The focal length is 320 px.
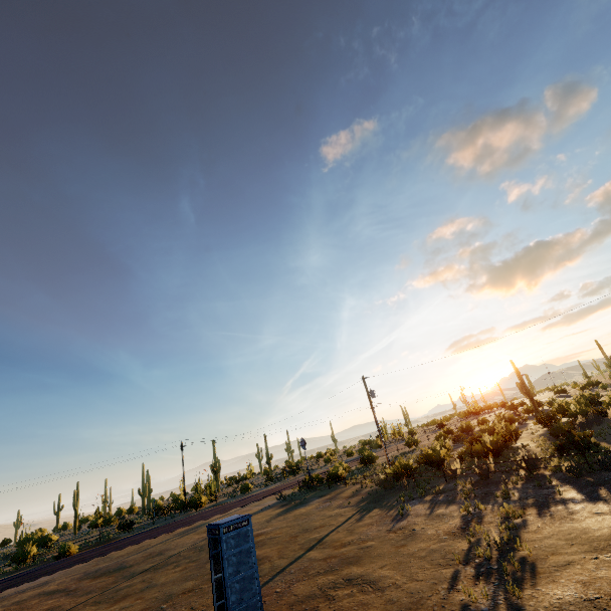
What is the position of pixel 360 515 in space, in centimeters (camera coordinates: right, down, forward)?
(306, 1174, 1778)

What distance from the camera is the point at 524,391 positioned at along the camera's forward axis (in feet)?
157

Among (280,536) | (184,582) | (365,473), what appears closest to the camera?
(184,582)

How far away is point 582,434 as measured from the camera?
18187 mm

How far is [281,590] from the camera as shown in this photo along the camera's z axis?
10.8 metres

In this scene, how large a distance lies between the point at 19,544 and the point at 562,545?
6984 centimetres

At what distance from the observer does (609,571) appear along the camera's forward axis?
7189mm

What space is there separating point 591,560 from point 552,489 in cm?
716

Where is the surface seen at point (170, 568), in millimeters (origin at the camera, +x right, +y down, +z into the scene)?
(-7214, 14152, 17202)

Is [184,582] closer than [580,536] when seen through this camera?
No

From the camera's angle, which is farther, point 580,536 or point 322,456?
point 322,456

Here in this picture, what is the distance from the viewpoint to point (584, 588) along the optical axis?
678 cm

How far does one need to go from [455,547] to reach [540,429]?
1153 inches

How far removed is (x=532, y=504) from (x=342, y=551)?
7808 mm

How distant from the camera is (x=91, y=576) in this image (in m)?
19.7

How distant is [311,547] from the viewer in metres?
14.5

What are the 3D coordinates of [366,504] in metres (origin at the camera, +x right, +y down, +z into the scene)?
(3.77, 12.42, 19.74)

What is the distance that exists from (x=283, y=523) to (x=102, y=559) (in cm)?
1485

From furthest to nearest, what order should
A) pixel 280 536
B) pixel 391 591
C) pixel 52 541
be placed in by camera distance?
pixel 52 541, pixel 280 536, pixel 391 591

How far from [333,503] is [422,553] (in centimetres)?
1299

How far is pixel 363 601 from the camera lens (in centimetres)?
871

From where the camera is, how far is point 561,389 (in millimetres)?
77434

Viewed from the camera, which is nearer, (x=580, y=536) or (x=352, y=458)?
(x=580, y=536)
